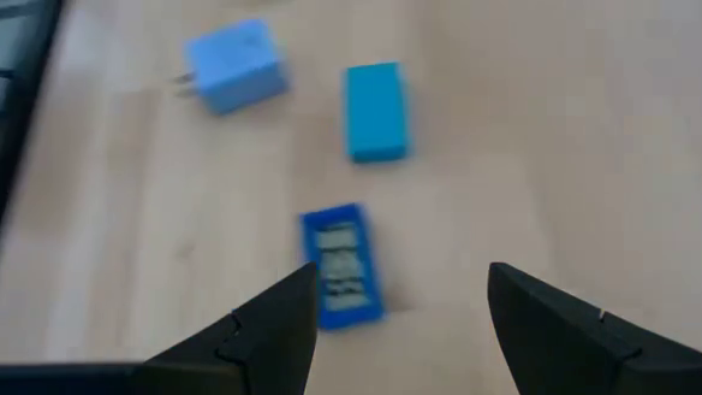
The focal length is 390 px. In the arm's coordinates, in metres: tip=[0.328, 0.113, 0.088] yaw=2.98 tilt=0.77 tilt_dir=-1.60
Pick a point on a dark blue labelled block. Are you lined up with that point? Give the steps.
Dark blue labelled block: at (343, 265)
Spot straight below the gripper: (415, 324)
Gap right in the picture ≈ -0.036 m
Gap up in the picture ≈ 0.029 m
Picture right, in the arm's axes = (cos(yaw), sin(yaw)) = (cos(2.98), sin(2.98)) = (-0.987, 0.161)
Picture up, in the arm's axes = (-sin(yaw), cos(yaw)) = (-0.161, -0.987)
Move = gap right * picture right + gap up * picture up = -0.036 * (-0.987, 0.161) + 0.029 * (-0.161, -0.987) = (0.031, -0.034) m
New position = tip + move = (0.328, 0.113) + (0.031, -0.034) = (0.359, 0.079) m
Distance to move = sqrt(0.031^2 + (-0.034)^2) = 0.046 m
Lined up (within 0.02 m)? 0.046 >= 0.02, so no
